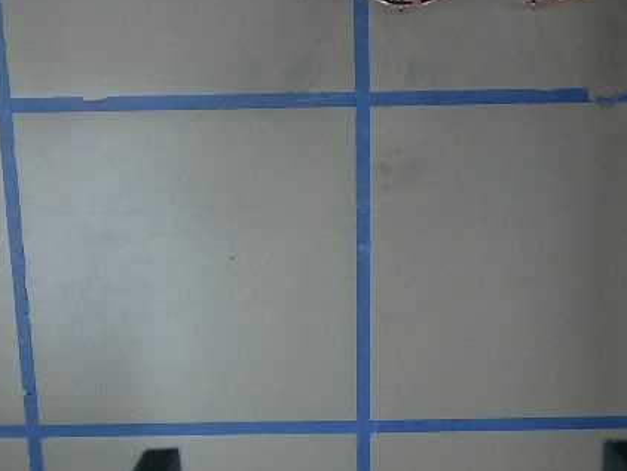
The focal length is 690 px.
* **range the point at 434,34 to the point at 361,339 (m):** 0.219
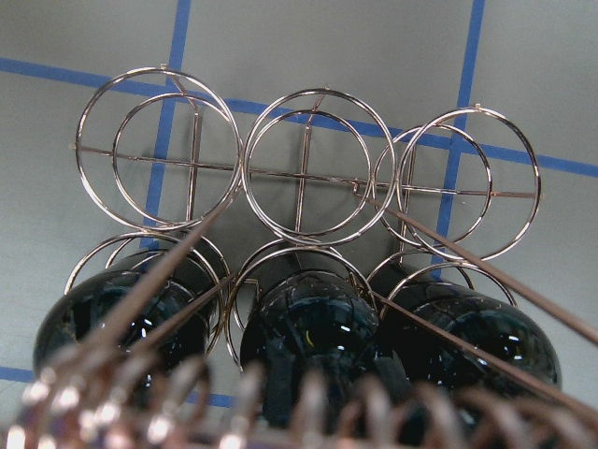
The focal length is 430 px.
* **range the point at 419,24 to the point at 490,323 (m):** 0.252
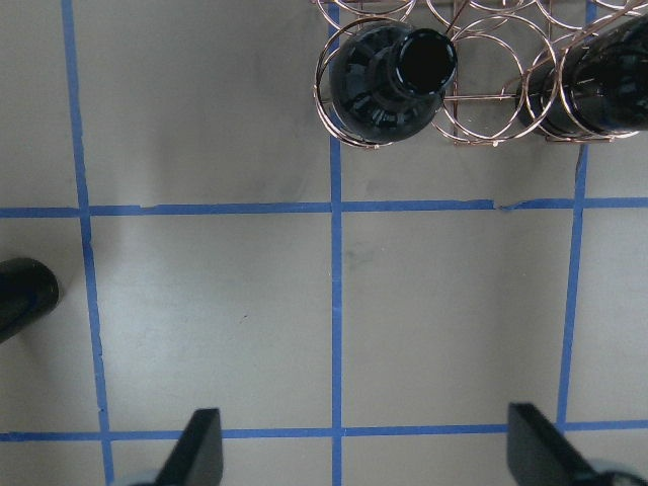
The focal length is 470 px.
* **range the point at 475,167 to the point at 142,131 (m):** 0.320
